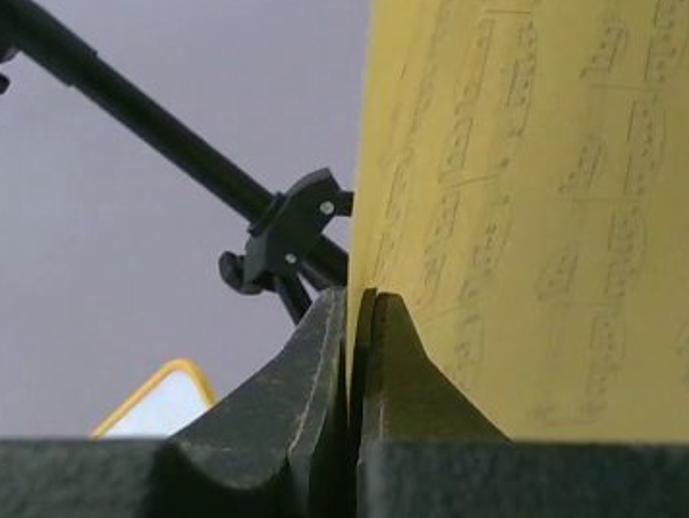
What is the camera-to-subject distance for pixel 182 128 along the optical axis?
369 millimetres

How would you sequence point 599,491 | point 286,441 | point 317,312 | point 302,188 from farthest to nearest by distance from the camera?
point 302,188, point 317,312, point 286,441, point 599,491

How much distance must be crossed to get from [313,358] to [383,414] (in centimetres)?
2.2

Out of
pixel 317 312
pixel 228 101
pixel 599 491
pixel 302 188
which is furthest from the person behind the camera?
pixel 228 101

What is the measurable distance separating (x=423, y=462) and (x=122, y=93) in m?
0.352

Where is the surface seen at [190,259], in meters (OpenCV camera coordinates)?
(-0.140, 0.000, 0.702)

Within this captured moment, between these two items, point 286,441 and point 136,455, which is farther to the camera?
point 286,441

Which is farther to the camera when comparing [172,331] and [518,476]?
[172,331]

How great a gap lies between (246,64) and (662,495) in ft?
2.211

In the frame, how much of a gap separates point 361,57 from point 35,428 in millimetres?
450

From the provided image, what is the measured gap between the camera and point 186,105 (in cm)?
67.0

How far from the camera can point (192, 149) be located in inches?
14.49

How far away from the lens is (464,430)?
0.261 ft

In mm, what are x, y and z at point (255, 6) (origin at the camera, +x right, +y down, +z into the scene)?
(-78, -223, 664)

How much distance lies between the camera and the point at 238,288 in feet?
1.244

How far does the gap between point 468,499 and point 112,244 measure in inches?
27.08

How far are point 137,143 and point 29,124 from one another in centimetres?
8.9

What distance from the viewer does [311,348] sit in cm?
10.8

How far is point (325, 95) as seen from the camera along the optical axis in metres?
0.692

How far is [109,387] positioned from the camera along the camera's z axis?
2.352ft

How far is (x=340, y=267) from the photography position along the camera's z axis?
38.6 cm

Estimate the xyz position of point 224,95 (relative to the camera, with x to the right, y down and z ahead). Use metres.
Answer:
(-0.106, -0.146, 0.675)

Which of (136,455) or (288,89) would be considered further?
(288,89)
